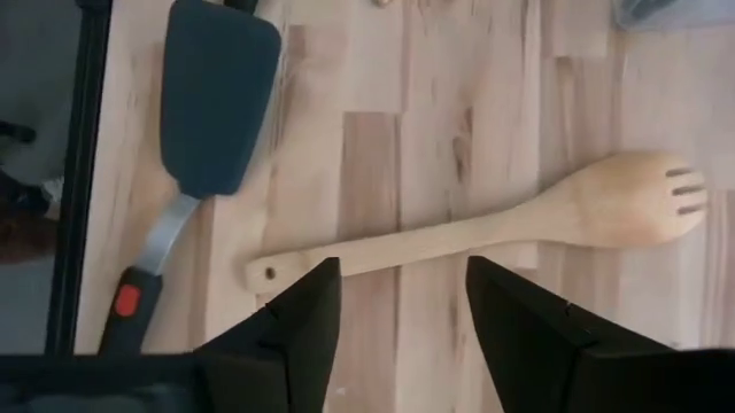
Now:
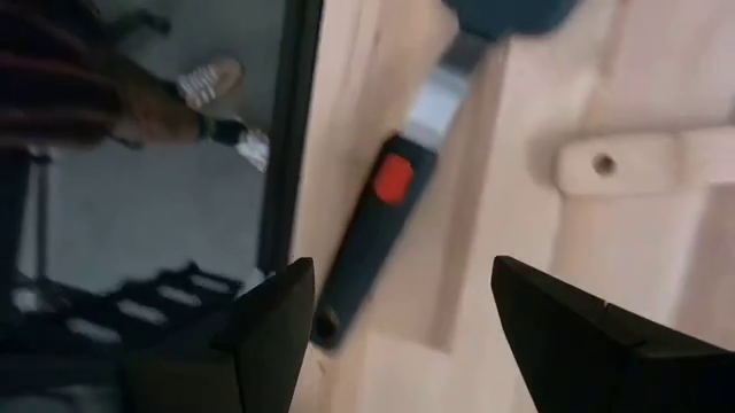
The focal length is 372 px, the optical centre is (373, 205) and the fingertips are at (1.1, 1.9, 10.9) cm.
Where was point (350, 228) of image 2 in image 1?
[104, 338]
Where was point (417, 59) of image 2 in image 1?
[156, 211]
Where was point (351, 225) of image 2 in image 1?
[105, 336]
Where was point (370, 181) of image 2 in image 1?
[113, 305]
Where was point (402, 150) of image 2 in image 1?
[134, 280]
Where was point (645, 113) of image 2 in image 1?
[291, 238]
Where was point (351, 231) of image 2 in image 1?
[105, 340]
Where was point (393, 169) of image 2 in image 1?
[126, 294]
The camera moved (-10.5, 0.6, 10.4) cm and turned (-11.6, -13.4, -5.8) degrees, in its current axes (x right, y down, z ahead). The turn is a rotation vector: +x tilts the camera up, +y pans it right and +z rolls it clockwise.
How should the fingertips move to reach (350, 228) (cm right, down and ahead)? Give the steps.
Match in image 1: (104, 338)
Lens distortion: small
Without the rotation = (104, 338) rotated by (11.6, 13.4, 5.8) degrees = (220, 228)
Shift in x = 220 - 350 = -130 px
Pixels from centre = 220 - 373 = -153 px
Depth = (focal length × move right - pixels from centre × move ahead) / shift = (372 × (-10.5) - (-153) × 10.4) / (-130) = (-3906 - (-1591.2)) / (-130) = -2314.8 / (-130) = 17.8 cm
Right of the camera = (x - centre x) × depth / focal length = (350 - 373) × 17.8 / 372 = -1.1 cm
Down from the camera = (y - centre y) × depth / focal length = (228 - 205) × 17.8 / 372 = 1.1 cm
Offset = (right, down, depth) - fingertips = (-1.1, 1.1, 17.8) - (1.1, 1.9, 10.9) = (-2.2, -0.8, 6.9) cm
If I closed now, would that point be between the fingertips? no
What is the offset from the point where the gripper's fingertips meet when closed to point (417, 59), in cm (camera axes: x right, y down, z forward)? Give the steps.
Match in image 1: (156, 211)
Lens distortion: small
Without the rotation = (156, 211) rotated by (11.6, 13.4, 5.8) degrees = (261, 122)
Shift in x = 261 - 417 = -156 px
Pixels from centre = 261 - 373 = -112 px
Depth = (focal length × move right - pixels from centre × move ahead) / shift = (372 × (-10.5) - (-112) × 10.4) / (-156) = (-3906 - (-1164.8)) / (-156) = -2741.2 / (-156) = 17.6 cm
Right of the camera = (x - centre x) × depth / focal length = (417 - 373) × 17.6 / 372 = 2.1 cm
Down from the camera = (y - centre y) × depth / focal length = (59 - 205) × 17.6 / 372 = -6.9 cm
Offset = (right, down, depth) - fingertips = (2.1, -6.9, 17.6) - (1.1, 1.9, 10.9) = (1.0, -8.8, 6.7) cm
If I closed now, would that point be between the fingertips? no
